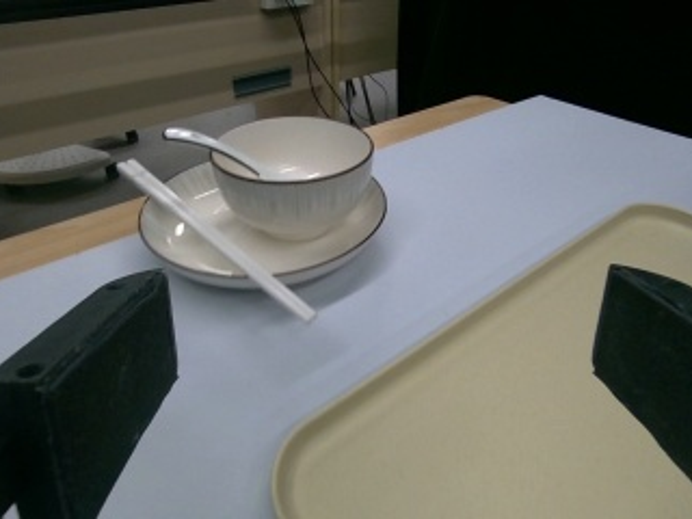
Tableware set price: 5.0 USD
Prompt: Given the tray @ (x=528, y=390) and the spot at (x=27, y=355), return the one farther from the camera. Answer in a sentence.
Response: Between the tray @ (x=528, y=390) and the spot at (x=27, y=355), the greater distance from the camera belongs to the tray @ (x=528, y=390).

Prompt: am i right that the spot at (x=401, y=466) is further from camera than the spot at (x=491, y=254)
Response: No

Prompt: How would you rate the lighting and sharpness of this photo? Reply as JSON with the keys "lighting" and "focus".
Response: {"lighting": "moderate indoor light with a dark background area", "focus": "slightly soft"}

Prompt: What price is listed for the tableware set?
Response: 5.0 USD

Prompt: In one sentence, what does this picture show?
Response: A robot gripper's view of a table set with a bowl, plate, spoon and chopsticks beside a beige tray.

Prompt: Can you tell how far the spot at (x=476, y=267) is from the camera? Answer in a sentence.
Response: The spot at (x=476, y=267) has a depth from the camera of 0.34 m.

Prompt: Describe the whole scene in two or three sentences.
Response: A bowl holding a spoon sits on a dark-rimmed plate, with a pair of white chopsticks resting across the plate's edge. They are on a table with a pale covering, next to a beige tray. Two dark gripper fingers reach in from the left and right, and cables hang in the background.

